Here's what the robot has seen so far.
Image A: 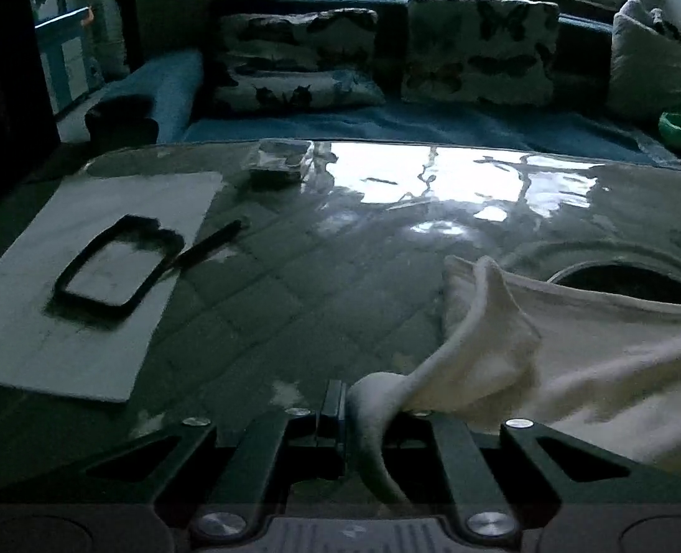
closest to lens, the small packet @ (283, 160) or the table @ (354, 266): The table
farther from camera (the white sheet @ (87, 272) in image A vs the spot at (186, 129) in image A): The spot at (186, 129) in image A
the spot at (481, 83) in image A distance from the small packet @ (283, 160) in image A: 1364mm
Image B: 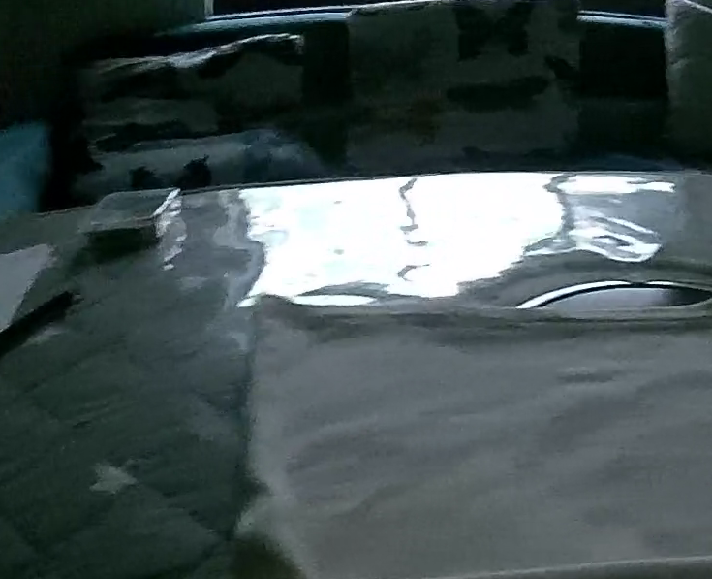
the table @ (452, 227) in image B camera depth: 505mm
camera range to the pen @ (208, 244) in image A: 381mm
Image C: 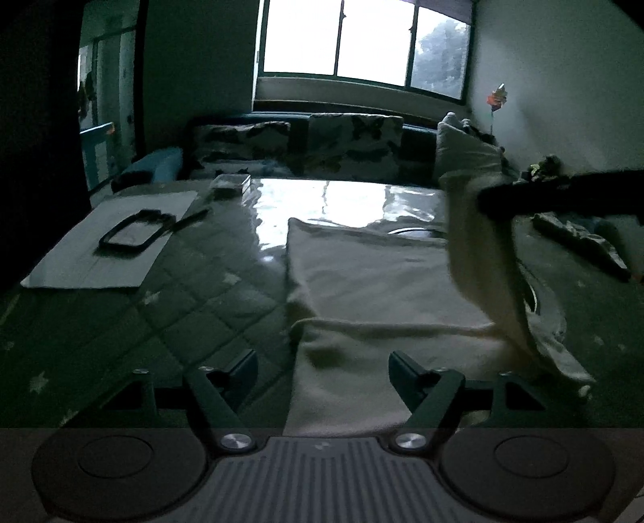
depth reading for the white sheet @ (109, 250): 319mm
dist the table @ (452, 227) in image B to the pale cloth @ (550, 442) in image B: 245mm
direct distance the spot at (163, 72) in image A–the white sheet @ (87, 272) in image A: 1181mm
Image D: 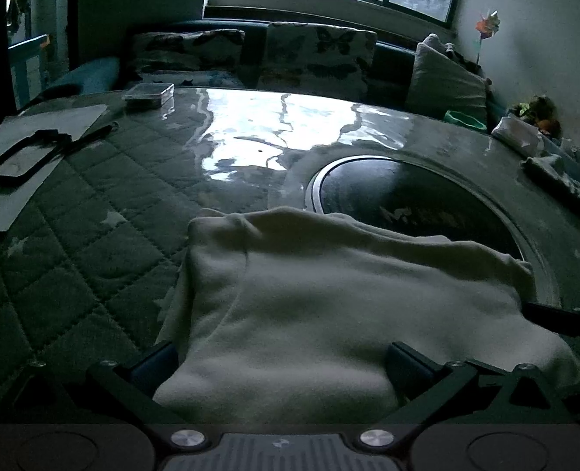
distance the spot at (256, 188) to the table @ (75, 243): 154mm
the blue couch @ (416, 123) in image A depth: 1388mm
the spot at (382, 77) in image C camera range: 2242mm
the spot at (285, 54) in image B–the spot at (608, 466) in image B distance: 1651mm
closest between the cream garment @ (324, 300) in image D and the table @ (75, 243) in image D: The cream garment
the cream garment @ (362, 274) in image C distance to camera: 323mm
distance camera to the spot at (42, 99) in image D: 895mm
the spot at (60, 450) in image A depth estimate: 231mm
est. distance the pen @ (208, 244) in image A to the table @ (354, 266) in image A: 126mm
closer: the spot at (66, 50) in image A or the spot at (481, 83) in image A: The spot at (481, 83) in image A
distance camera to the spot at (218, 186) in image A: 459mm
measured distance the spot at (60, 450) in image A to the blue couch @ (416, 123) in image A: 1364mm
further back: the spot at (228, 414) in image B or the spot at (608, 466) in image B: The spot at (228, 414) in image B
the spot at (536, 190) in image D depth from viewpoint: 444mm
